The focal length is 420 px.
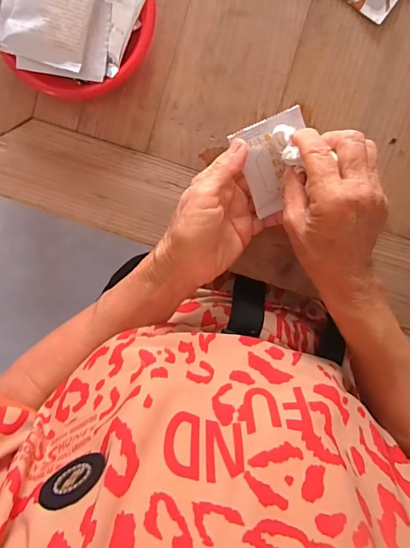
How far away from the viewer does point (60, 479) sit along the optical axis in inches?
9.59

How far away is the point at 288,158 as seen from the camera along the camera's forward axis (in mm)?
311

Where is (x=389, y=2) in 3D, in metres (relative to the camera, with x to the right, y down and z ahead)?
(0.159, -0.234, 0.338)

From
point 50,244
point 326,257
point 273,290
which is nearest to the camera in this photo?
point 326,257

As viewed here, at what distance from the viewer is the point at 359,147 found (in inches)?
11.49

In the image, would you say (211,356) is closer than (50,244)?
Yes

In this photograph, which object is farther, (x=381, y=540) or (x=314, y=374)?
(x=314, y=374)

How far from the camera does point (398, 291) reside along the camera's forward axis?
39.5 cm

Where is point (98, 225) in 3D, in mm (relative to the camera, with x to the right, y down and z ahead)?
(-104, -48, 403)

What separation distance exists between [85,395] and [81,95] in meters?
0.261

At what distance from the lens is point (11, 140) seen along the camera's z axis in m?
0.392

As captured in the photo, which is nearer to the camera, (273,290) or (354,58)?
(354,58)

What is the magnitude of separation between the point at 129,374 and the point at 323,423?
0.428 ft

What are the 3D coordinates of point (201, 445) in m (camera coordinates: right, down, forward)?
(-0.002, 0.101, 0.256)

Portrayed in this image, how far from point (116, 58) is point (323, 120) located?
0.632 feet

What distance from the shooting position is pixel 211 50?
1.188 feet

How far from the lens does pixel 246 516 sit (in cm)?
20.8

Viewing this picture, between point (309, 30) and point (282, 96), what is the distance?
60 millimetres

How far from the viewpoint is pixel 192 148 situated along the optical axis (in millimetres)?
381

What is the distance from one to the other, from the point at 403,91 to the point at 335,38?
0.076 metres

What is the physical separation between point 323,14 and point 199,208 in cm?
21.4

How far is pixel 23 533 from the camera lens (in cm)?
22.1

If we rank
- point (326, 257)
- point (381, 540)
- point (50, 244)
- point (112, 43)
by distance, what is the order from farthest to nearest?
point (50, 244)
point (112, 43)
point (326, 257)
point (381, 540)
